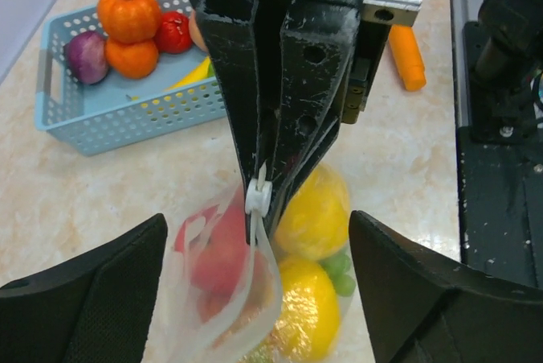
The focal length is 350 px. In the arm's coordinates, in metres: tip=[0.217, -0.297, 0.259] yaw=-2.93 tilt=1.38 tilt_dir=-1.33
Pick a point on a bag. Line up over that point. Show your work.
Bag: at (262, 295)
Where the gripper would land: (263, 229)
Gap right in the image ≈ -0.008 m
Gap up in the image ≈ -0.022 m
Image right, in the arm's axes = (cos(yaw), sin(yaw)) = (cos(-2.93), sin(-2.93)) = (-0.978, -0.210)
Image up, in the arm's axes = (-sin(yaw), cos(yaw)) = (0.210, -0.978)
Move = gap right × image right + gap up × image up = -0.008 × (-0.978, -0.210) + (-0.022) × (0.210, -0.978) = (0.003, 0.023) m
New position = tip + move = (0.217, -0.297) + (0.003, 0.023) = (0.220, -0.274) m
Distance to move = √(0.003² + 0.023²) = 0.023 m
Already lined up (within 0.02 m)? 0.023 ≥ 0.02, so no
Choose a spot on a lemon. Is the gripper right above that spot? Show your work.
Lemon: at (312, 232)
Where the gripper would land: (263, 229)
Gap right in the image ≈ 0.020 m
Gap up in the image ≈ 0.034 m
Image right, in the arm's axes = (cos(yaw), sin(yaw)) = (cos(-2.93), sin(-2.93)) = (-0.978, -0.210)
Image up, in the arm's axes = (-sin(yaw), cos(yaw)) = (0.210, -0.978)
Move = gap right × image right + gap up × image up = 0.020 × (-0.978, -0.210) + 0.034 × (0.210, -0.978) = (-0.012, -0.037) m
New position = tip + move = (0.217, -0.297) + (-0.012, -0.037) = (0.205, -0.334) m
Distance to move = √((-0.012)² + (-0.037)²) = 0.039 m
Lined up (within 0.02 m)? 0.039 ≥ 0.02, so no
